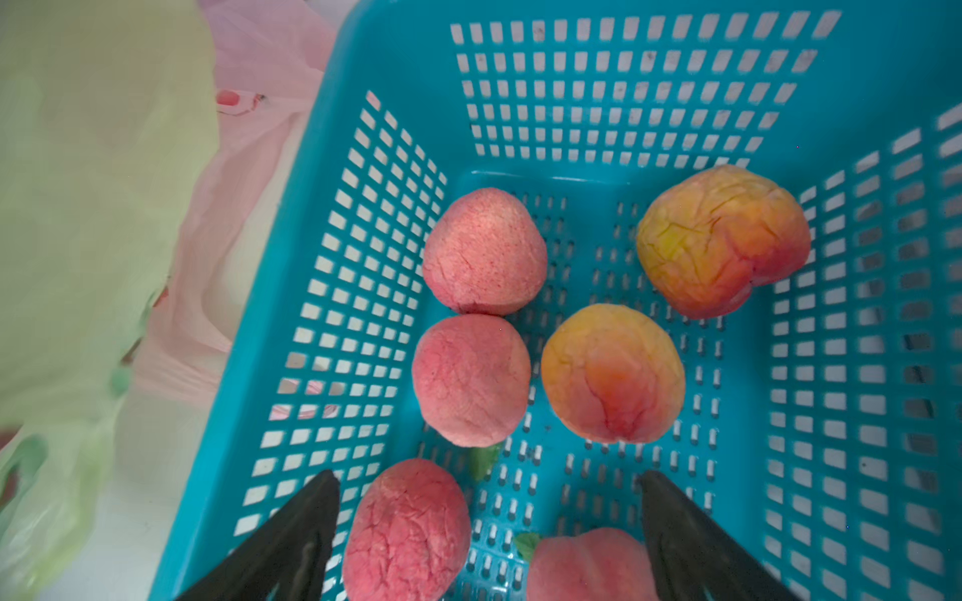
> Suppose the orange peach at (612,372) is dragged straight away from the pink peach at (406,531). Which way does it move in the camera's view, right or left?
right
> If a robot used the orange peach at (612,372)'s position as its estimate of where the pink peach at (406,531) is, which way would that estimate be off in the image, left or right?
right
